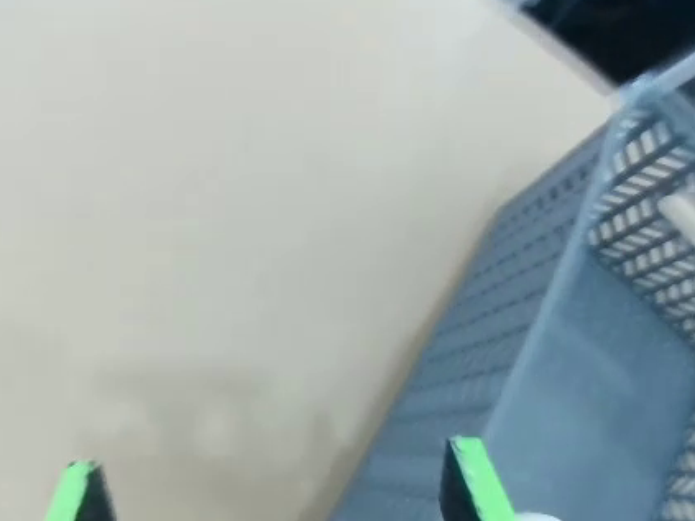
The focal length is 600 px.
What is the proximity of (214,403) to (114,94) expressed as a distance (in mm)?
174

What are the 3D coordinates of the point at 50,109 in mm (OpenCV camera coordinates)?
(-158, -85, 287)

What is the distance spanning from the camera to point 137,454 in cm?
25.9

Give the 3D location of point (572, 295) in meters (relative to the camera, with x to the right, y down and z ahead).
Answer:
(0.139, 0.019, 0.351)

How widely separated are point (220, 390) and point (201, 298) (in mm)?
46

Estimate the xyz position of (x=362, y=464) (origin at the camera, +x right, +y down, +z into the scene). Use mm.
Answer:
(8, 102, 286)

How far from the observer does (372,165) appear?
1.094ft

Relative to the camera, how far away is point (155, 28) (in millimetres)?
317

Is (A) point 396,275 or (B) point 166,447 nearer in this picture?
(B) point 166,447

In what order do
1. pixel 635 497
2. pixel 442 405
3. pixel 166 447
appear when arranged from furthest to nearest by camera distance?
1. pixel 635 497
2. pixel 166 447
3. pixel 442 405

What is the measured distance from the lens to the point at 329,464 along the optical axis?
285mm

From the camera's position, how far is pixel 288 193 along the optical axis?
31.4cm

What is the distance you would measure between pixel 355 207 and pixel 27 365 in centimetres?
18.9

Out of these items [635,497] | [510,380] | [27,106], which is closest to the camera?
[510,380]

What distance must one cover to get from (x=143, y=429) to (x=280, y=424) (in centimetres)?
6.7

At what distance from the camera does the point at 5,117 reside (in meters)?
0.279

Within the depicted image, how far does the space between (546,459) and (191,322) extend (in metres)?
0.213

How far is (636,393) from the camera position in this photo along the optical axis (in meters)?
0.348

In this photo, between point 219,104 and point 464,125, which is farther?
point 464,125

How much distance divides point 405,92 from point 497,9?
0.388 feet

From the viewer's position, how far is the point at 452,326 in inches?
11.52

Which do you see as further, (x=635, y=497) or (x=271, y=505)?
(x=635, y=497)

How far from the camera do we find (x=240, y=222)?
0.992 feet
